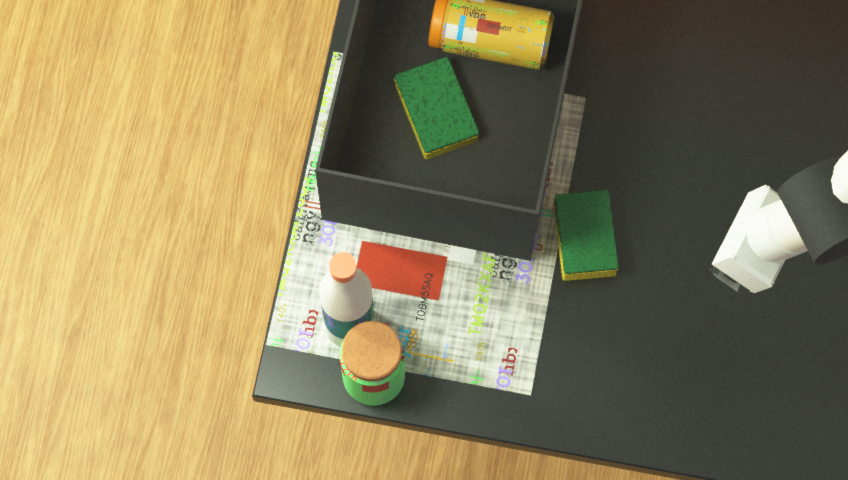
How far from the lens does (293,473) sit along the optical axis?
3.25 metres

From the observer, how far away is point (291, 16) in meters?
3.51

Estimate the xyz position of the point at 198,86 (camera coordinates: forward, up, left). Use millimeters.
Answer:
(3469, 263, 387)

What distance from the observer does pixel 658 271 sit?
8.051ft

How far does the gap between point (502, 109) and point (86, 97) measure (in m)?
1.16

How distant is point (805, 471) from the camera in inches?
93.50

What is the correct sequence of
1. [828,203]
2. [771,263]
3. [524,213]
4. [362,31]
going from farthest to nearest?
[362,31] → [524,213] → [771,263] → [828,203]

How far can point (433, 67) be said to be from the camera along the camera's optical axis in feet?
8.22

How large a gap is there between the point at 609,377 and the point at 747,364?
0.545 feet

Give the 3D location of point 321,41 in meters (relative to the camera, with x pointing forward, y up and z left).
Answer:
(3.496, 0.343, 0.177)

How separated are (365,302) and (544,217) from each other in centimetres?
29.9

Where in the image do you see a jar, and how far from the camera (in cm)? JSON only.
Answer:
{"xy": [372, 363], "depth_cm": 229.2}

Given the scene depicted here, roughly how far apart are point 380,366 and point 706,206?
0.48 m

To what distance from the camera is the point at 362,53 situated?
8.267 feet

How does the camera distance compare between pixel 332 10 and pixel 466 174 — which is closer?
pixel 466 174

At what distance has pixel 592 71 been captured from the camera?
2.54m

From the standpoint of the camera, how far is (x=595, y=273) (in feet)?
7.97
